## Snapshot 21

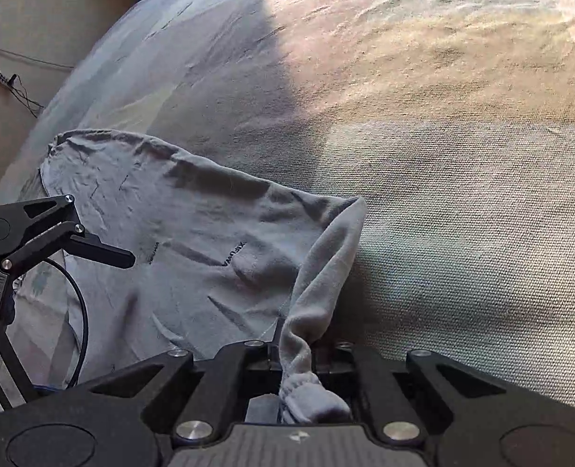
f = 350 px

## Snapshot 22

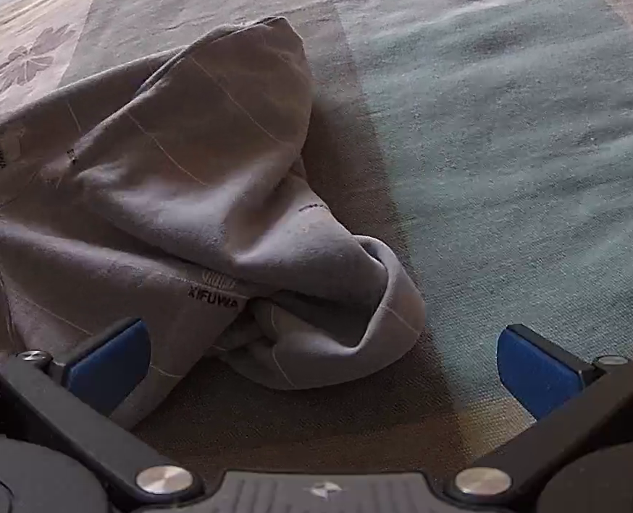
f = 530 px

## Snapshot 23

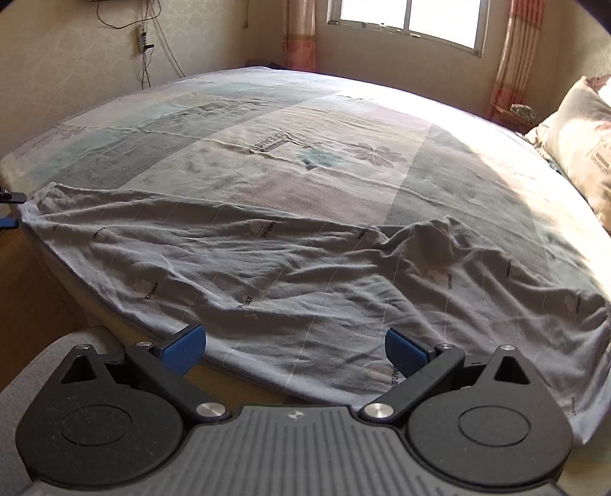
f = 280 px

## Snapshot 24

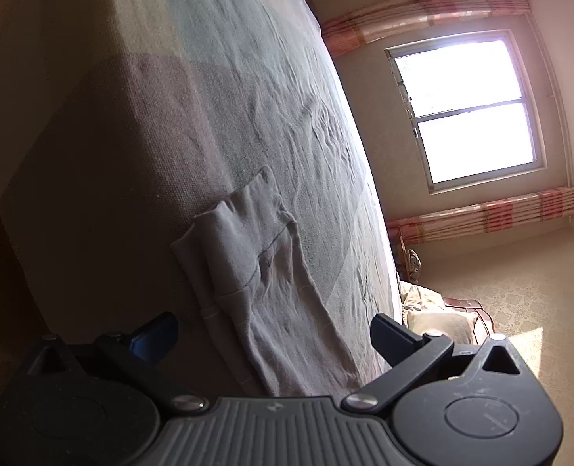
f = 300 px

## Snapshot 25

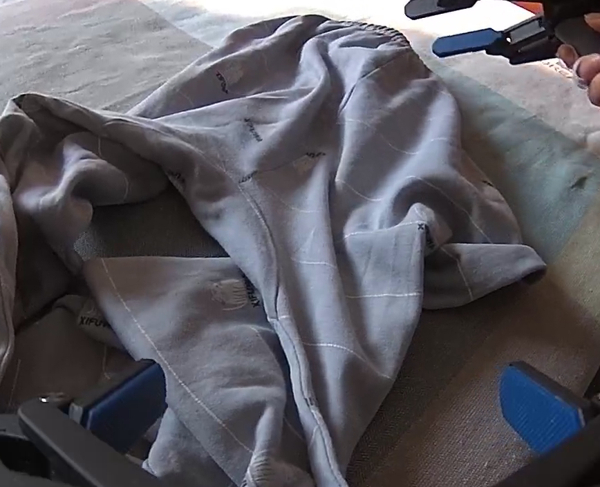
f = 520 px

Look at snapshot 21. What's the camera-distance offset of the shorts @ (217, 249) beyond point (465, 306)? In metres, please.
0.086 meters.

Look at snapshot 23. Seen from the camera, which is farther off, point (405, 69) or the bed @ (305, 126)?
My answer is point (405, 69).

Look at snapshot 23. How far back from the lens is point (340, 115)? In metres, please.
About 0.626 meters.

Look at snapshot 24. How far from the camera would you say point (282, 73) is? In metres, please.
Estimated at 0.339 meters.

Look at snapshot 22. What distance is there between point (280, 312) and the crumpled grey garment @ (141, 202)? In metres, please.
Just about 0.063 meters.

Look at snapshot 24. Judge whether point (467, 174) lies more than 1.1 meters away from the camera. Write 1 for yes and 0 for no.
1

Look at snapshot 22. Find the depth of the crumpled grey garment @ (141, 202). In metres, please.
The camera is 0.185 meters from the crumpled grey garment @ (141, 202).

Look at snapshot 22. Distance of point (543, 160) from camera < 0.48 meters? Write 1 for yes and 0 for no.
1

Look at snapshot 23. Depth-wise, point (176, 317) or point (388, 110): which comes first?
Point (176, 317) is nearer the lens.

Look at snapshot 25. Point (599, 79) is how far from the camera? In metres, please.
It's roughly 0.297 meters from the lens.

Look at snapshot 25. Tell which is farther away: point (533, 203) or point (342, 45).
My answer is point (342, 45).

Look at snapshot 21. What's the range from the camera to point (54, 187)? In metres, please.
About 0.490 meters.

